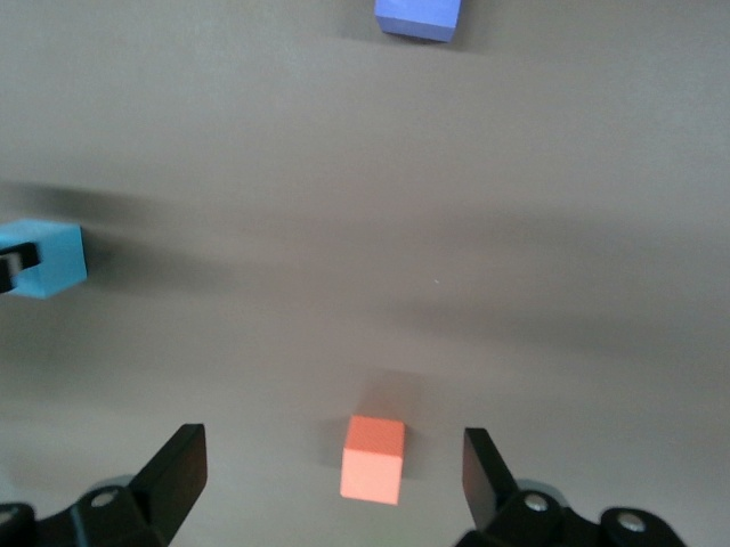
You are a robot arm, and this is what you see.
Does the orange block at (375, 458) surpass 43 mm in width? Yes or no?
yes
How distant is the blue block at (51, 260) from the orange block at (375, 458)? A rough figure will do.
381 mm
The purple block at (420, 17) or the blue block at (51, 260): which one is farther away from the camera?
the blue block
